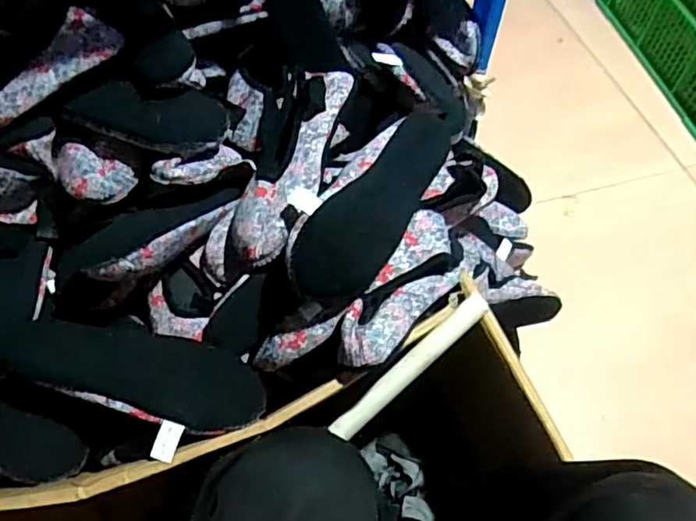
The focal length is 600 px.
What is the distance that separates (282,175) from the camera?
663mm

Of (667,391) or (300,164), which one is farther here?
(667,391)

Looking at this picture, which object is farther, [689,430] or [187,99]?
[689,430]

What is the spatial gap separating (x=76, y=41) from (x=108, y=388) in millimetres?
398

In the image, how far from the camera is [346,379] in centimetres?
61.5

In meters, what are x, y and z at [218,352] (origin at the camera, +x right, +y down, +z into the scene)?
(-0.133, 0.095, 0.621)

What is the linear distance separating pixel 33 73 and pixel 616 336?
92.3 centimetres

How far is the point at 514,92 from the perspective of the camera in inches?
53.58

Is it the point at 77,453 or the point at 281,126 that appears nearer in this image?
the point at 77,453

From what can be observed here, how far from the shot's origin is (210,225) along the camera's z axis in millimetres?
689

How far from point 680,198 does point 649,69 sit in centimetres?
42.2

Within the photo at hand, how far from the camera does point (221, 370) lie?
61.2 centimetres

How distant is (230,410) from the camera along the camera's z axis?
0.59m

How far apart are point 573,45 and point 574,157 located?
0.40 meters

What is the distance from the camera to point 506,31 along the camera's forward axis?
4.872 ft

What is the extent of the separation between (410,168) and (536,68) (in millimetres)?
913

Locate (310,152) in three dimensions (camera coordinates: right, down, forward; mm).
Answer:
(-42, -119, 667)

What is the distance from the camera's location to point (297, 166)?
66.2 centimetres

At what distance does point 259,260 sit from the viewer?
63.7 cm

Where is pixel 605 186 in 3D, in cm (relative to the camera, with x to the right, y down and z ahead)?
(50.8, -14.7, 119.2)

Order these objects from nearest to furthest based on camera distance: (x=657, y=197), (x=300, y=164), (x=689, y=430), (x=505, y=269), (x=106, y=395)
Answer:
(x=106, y=395), (x=300, y=164), (x=505, y=269), (x=689, y=430), (x=657, y=197)

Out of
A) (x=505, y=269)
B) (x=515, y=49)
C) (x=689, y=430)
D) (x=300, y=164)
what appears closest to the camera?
(x=300, y=164)

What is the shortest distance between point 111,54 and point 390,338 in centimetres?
45.5
